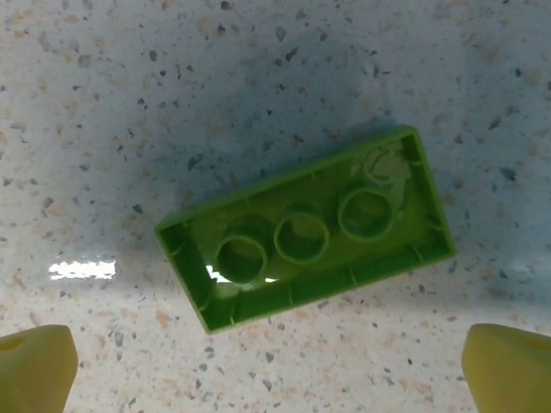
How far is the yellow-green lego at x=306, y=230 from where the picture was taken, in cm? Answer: The yellow-green lego at x=306, y=230 sits about 10.0 cm away.
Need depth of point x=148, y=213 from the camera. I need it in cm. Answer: It's about 10.7 cm away.
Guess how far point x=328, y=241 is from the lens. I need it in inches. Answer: It's roughly 3.8 in from the lens.
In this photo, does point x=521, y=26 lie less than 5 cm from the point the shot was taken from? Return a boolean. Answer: false
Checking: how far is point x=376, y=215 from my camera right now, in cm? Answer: About 9.7 cm.
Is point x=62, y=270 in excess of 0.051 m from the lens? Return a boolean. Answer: true
